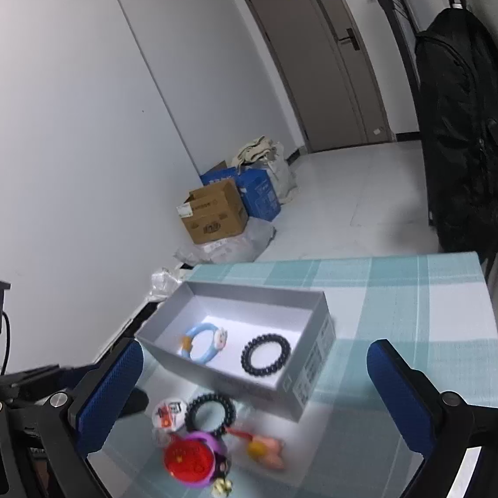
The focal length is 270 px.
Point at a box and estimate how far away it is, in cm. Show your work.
Location: (213, 212)
Endpoints: (183, 223), (242, 203)
Size in the image = √((242 - 183)² + (223 - 203)²) = 62 px
Real size ≈ 29.5 cm
Depth = focal length × real size / size in the image = 270 × 29.5 / 62 = 128.5 cm
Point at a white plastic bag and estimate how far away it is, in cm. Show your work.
Location: (244, 247)
Endpoints: (190, 265), (275, 229)
Size in the image = √((275 - 190)² + (265 - 229)²) = 92 px
Real size ≈ 44.8 cm
Depth = focal length × real size / size in the image = 270 × 44.8 / 92 = 131.5 cm
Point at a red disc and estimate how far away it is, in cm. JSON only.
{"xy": [188, 460], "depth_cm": 17.3}
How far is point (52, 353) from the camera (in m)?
0.773
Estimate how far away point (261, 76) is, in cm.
195.7
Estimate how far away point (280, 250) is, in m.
1.253
